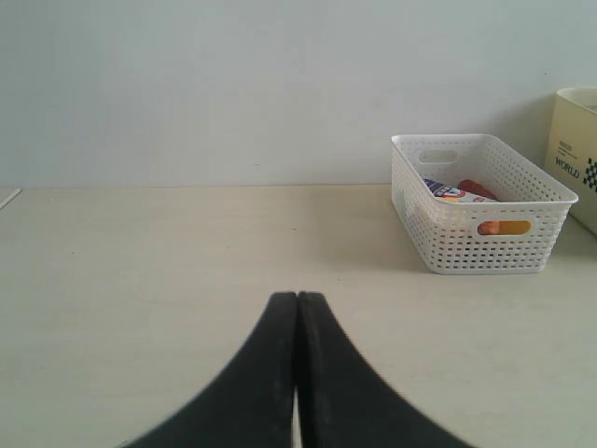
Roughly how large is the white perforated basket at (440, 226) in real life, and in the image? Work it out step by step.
Physical size: about 20.5 cm
Edge pixels: (394, 204), (572, 204)
Apparent size = 572 - 394 = 178 px
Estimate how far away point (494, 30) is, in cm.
58.9
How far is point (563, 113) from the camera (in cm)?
59.8
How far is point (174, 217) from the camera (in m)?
0.594
